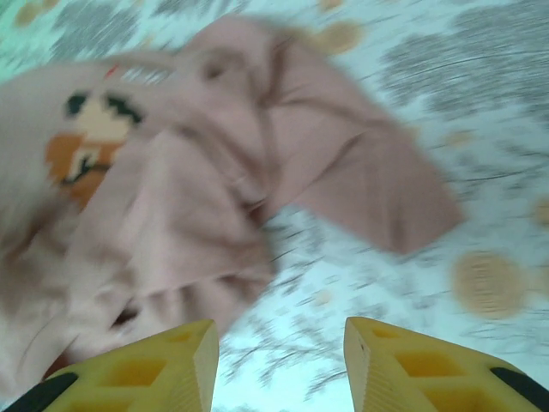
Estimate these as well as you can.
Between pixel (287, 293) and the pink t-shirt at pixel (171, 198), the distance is 10 cm.
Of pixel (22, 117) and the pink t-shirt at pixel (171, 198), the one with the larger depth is pixel (22, 117).
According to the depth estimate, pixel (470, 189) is 20 cm from the camera.
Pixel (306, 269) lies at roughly 23 cm from the camera.
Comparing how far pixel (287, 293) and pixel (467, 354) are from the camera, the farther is pixel (287, 293).
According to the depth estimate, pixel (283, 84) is 26 cm from the camera.
